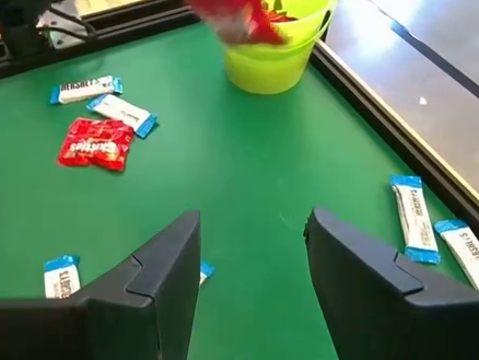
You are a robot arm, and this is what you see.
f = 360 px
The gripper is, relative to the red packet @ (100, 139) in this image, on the right.
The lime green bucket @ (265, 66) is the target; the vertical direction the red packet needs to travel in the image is up.
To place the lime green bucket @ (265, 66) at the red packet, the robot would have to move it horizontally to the left in the image.
